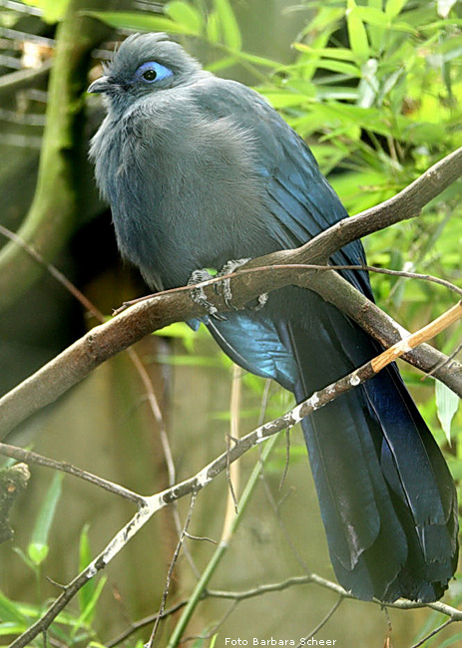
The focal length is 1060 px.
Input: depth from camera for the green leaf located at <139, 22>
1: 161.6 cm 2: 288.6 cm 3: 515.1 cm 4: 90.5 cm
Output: 4: 90.5 cm
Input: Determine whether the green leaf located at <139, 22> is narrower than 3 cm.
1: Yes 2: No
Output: 1: Yes
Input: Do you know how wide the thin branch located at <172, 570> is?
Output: 0.3 cm.
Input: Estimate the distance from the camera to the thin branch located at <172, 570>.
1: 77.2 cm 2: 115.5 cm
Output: 1: 77.2 cm
